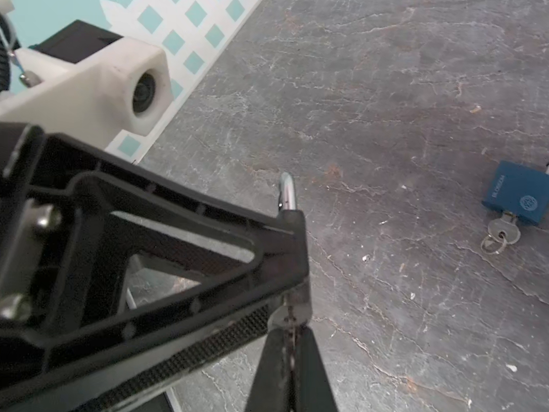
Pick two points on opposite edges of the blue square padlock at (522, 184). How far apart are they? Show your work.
True size: about 3.4 cm
Opposite edges: (512, 212), (529, 168)
Size in the image = sqrt((529 - 512)^2 + (212 - 168)^2) = 47 px
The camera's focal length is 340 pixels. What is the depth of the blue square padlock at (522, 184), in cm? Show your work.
Distance = focal length * true size / size in the image = 340 * 3.4 / 47 = 24.6 cm
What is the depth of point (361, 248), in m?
0.30
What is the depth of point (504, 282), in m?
0.24
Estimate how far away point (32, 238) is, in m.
0.08
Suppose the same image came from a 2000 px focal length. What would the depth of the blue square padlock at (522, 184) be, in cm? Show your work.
Distance = focal length * true size / size in the image = 2000 * 3.4 / 47 = 144.7 cm
